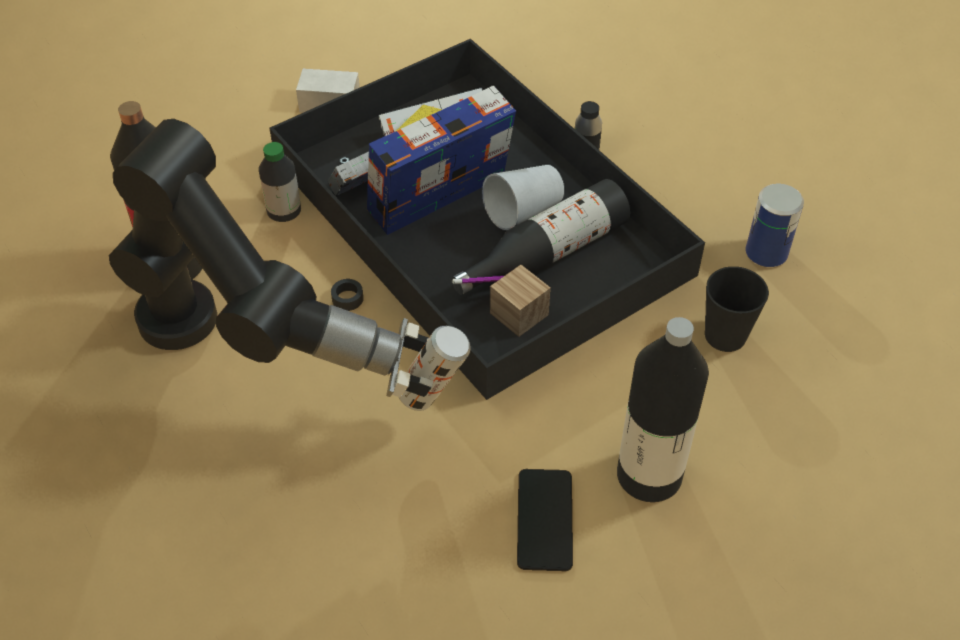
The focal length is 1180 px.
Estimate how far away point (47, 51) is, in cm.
215.2
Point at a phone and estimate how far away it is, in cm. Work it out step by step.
Location: (545, 520)
Opposite edges: (518, 520), (572, 520)
Size in the image = 572 - 518 = 54 px
Real size ≈ 7.0 cm
Depth = focal length · real size / size in the image = 1180 · 7.0 / 54 = 153.0 cm
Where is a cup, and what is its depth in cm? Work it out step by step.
Location: (735, 297)
Opposite edges: (710, 344), (747, 269)
Size in the image = √((747 - 710)² + (344 - 269)²) = 84 px
Real size ≈ 12.0 cm
Depth = focal length · real size / size in the image = 1180 · 12.0 / 84 = 168.6 cm
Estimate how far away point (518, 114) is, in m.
2.029
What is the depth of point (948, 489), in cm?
156.5
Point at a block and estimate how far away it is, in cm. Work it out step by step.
Location: (323, 86)
Opposite edges: (296, 91), (352, 91)
Size in the image = 352 - 296 = 56 px
Real size ≈ 9.5 cm
Depth = focal length · real size / size in the image = 1180 · 9.5 / 56 = 200.2 cm
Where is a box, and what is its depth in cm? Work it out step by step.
Location: (438, 159)
Opposite edges: (367, 194), (513, 121)
Size in the image = √((513 - 367)² + (194 - 121)²) = 163 px
Real size ≈ 25.1 cm
Depth = focal length · real size / size in the image = 1180 · 25.1 / 163 = 181.7 cm
